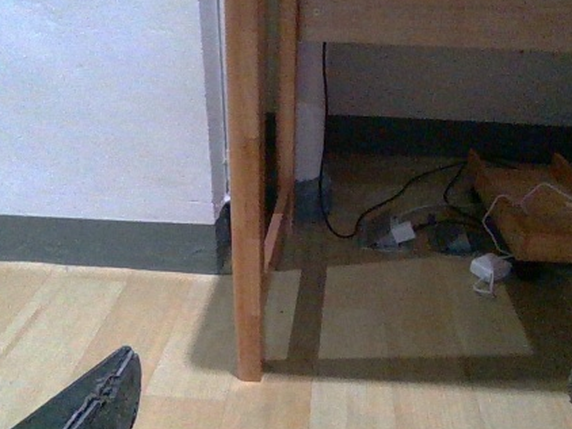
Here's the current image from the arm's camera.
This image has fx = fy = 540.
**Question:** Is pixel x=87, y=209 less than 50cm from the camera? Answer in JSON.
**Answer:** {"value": false}

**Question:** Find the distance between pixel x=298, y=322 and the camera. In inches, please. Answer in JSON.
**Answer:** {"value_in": 35.8}

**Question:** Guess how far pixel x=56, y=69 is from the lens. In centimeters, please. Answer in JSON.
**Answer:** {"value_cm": 109.7}

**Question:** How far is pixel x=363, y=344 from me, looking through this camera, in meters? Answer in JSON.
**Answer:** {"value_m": 0.866}

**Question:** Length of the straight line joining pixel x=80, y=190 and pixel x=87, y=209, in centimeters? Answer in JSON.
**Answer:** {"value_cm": 4.7}

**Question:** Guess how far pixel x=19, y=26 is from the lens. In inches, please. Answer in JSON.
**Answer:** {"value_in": 41.6}

